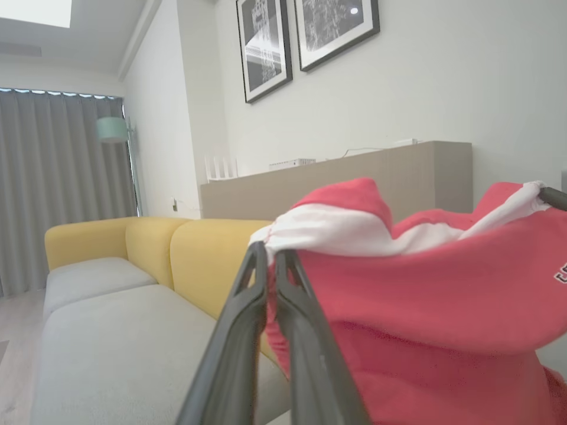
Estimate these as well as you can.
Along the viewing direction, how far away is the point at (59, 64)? 300.2 centimeters
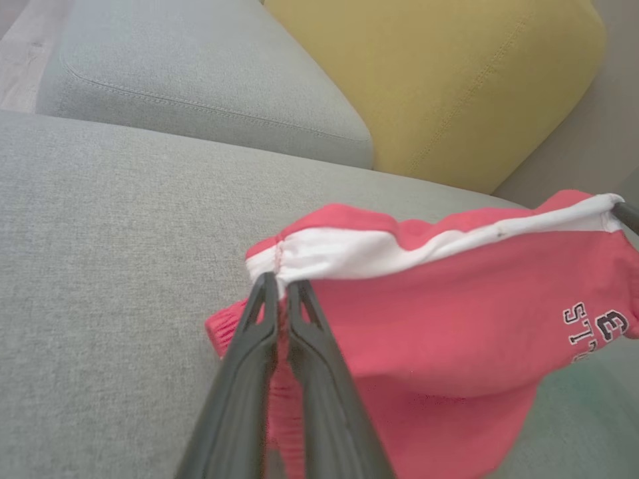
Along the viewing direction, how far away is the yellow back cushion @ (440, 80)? 61.4 centimeters
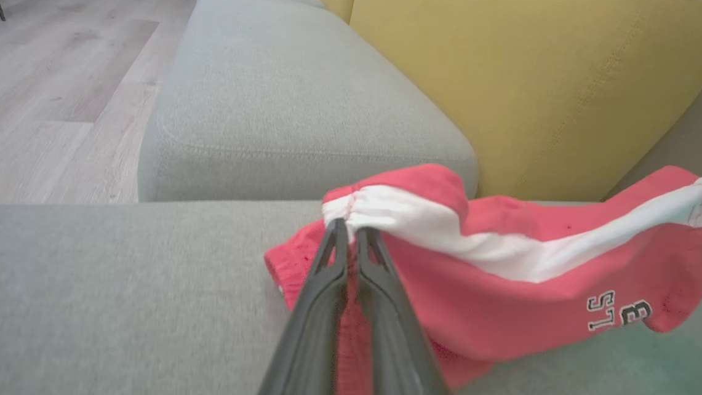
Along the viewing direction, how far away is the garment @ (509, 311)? 14.5 centimeters
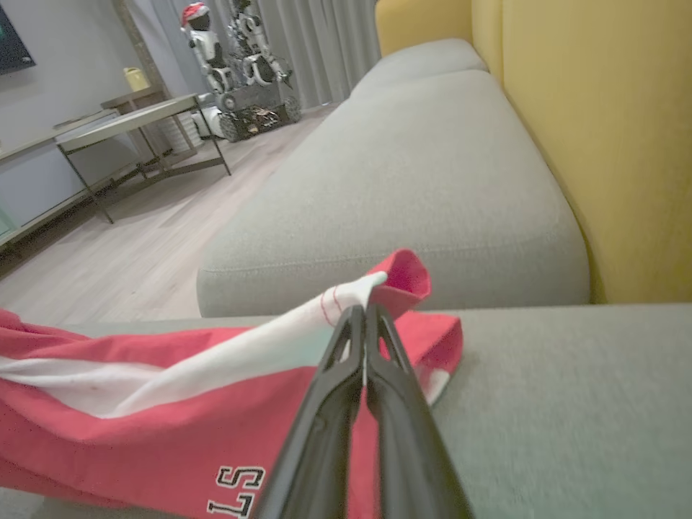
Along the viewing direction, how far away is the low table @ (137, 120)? 188.6 centimeters
